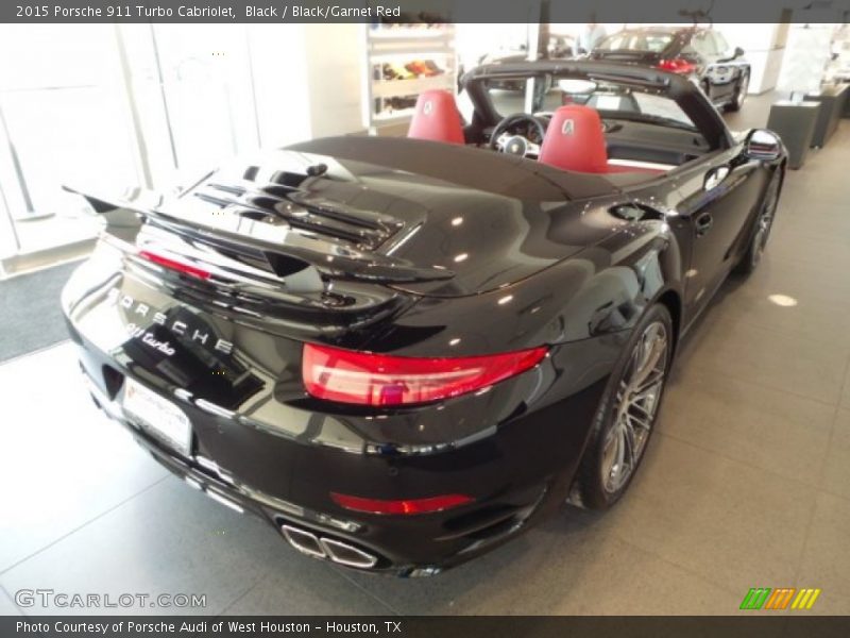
farther from viewpoint the rear bumper at (x=343, y=440) vs the black tire at (x=614, y=420): the black tire
farther from viewpoint the surface at (x=678, y=443) vs the surface at (x=351, y=397): the surface at (x=678, y=443)
distance the rear bumper at (x=343, y=440) to the red taillight at (x=404, y=373): 0.21 m
